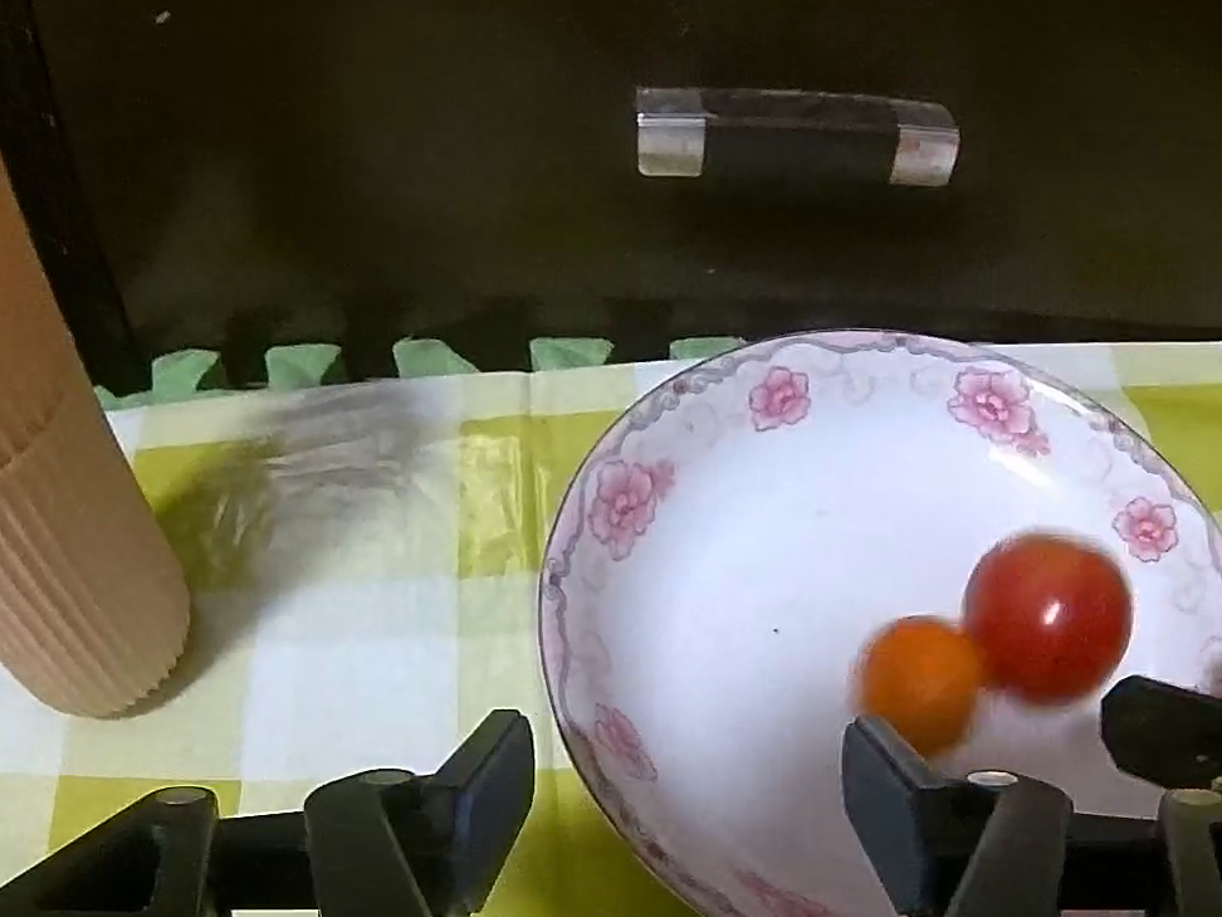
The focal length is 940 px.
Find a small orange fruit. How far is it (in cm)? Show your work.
Position in the image: (920, 678)
Edge pixels: (869, 642), (974, 713)
Span in pixels = sqrt((974 - 869)^2 + (713 - 642)^2) = 127 px
Actual span ≈ 3.1 cm
Depth = focal length * actual span / span in pixels = 940 * 3.1 / 127 = 22.9 cm
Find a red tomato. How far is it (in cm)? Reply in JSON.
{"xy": [1046, 619], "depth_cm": 21.0}
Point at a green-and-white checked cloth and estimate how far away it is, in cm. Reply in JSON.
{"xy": [346, 575], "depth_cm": 24.9}
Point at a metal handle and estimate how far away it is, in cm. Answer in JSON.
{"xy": [798, 137], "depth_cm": 24.2}
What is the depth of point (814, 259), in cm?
29.5
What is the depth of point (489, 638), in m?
0.24
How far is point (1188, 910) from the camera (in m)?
0.07
